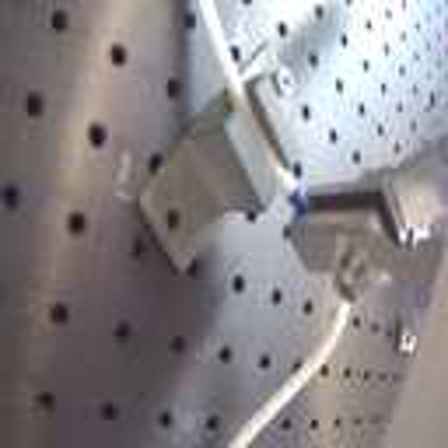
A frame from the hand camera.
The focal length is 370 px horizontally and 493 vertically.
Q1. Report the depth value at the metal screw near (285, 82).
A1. 169 mm

